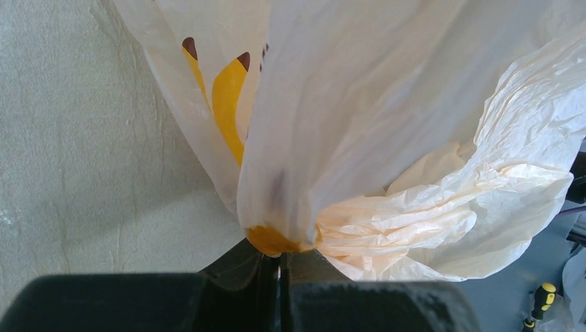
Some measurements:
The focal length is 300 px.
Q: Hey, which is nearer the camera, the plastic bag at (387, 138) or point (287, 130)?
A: point (287, 130)
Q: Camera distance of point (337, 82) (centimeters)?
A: 17.5
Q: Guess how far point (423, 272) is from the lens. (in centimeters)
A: 22.3
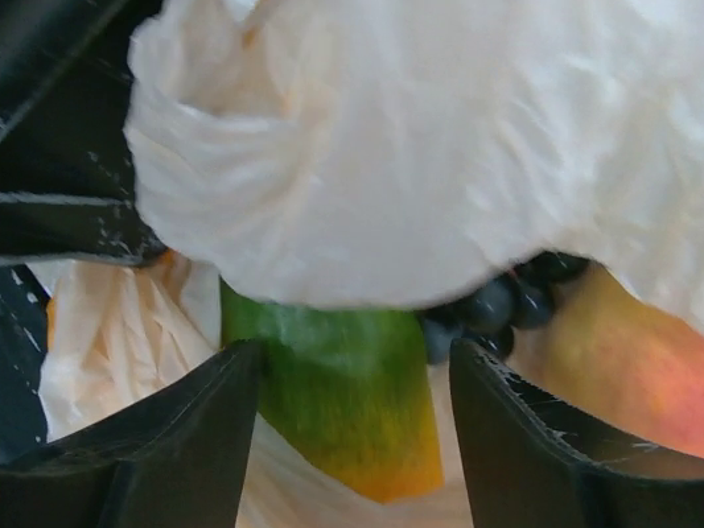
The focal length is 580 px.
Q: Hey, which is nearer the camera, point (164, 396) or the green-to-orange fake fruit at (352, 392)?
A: point (164, 396)
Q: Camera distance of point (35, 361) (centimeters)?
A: 20.1
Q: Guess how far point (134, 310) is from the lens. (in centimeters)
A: 16.8
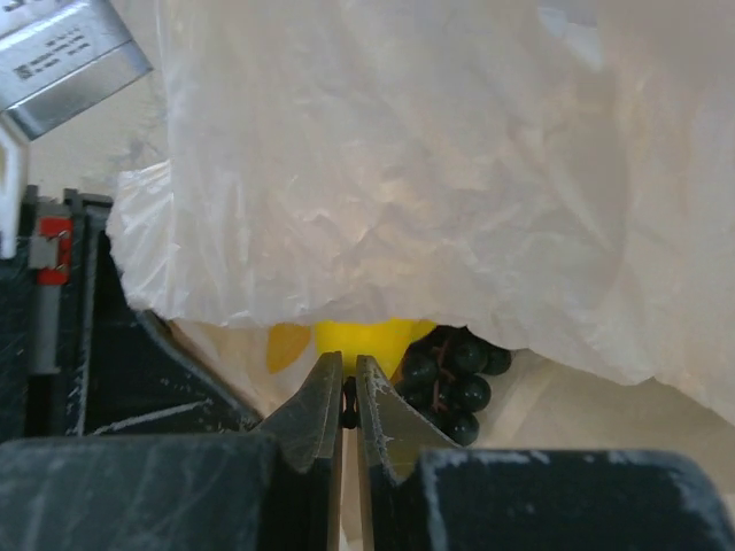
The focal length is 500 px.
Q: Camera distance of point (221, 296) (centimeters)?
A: 14.2
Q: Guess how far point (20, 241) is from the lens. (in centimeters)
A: 13.5
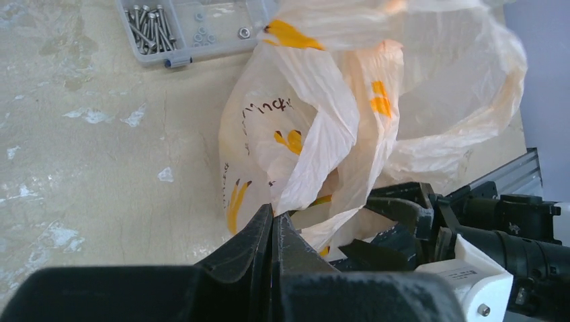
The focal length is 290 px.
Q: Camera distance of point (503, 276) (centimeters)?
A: 15.3
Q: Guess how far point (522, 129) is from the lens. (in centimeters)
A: 66.8
